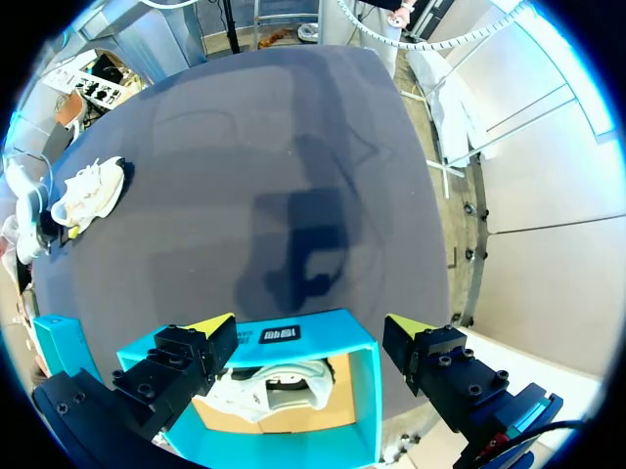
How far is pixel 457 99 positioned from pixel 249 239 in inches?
66.86

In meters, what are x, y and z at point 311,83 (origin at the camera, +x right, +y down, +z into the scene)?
(0.000, -0.347, 0.365)

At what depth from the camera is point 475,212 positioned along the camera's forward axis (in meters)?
1.220

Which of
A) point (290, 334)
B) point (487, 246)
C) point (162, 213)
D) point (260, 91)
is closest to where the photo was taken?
point (290, 334)

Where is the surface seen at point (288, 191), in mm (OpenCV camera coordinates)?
(-40, -82, 345)

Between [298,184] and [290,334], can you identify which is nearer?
[290,334]

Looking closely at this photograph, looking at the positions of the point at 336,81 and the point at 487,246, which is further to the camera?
the point at 487,246

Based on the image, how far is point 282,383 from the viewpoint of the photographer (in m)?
0.270

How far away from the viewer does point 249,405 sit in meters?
0.213

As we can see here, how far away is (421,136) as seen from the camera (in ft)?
4.034

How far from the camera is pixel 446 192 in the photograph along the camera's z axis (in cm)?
121.5

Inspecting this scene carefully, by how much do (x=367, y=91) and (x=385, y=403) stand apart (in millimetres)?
711

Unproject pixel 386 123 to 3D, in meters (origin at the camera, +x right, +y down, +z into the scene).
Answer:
(0.161, -0.248, 0.373)

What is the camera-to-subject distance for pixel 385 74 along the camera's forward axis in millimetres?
387

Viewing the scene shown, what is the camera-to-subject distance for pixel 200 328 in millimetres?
80

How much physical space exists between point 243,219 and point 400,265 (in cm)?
29.1

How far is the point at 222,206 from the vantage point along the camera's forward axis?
0.334m

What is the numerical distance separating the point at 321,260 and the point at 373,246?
0.311 ft

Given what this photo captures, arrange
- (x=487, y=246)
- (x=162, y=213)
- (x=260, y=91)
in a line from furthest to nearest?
(x=487, y=246) → (x=260, y=91) → (x=162, y=213)

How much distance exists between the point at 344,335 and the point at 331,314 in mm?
90

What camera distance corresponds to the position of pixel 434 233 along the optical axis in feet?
1.198

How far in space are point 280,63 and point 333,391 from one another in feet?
2.416

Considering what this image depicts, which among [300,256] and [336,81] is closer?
[300,256]
